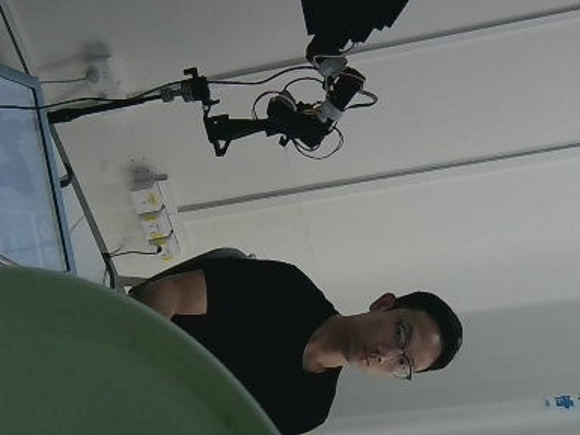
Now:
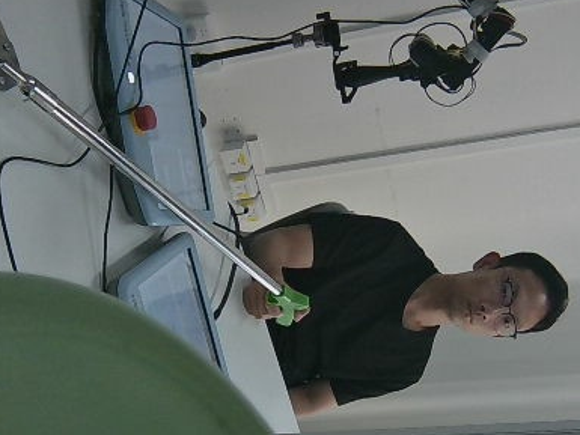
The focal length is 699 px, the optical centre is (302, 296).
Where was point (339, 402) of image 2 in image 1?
out of view
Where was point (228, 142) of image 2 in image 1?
[138, 181]
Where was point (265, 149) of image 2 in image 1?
[177, 188]
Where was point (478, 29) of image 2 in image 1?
[330, 89]
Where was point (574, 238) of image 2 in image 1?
[483, 269]
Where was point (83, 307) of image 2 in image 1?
moved
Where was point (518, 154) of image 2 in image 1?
[425, 189]
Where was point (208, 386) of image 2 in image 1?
moved
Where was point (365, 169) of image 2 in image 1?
[277, 206]
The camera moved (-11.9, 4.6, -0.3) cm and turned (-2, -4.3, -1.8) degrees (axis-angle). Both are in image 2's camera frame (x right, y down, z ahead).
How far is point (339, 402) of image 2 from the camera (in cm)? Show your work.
Same point in image 1: out of view, so can't triangulate
Depth by eye: about 172.9 cm
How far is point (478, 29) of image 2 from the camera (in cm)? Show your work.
Same point in image 1: (330, 89)
Lens distortion: small
Without the rotation = (330, 89) rotated by (2, 4.3, 1.8) degrees = (390, 63)
Shift in x = 390 - 478 = -88 px
Pixels from centre = 390 - 302 = 88 px
Depth = (focal length * move right - pixels from centre * move ahead) / shift = (699 * (-11.9) - 88 * (-0.3)) / (-88) = (-8318.1 - (-26.4)) / (-88) = -8291.7 / (-88) = 94.2 cm
